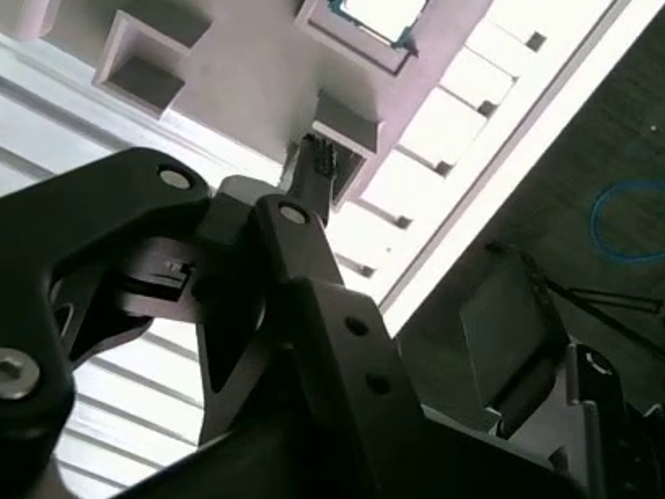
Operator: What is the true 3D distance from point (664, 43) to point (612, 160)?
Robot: 232 millimeters
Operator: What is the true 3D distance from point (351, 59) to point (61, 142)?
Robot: 166 millimeters
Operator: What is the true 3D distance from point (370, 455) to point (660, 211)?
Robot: 1395 millimeters
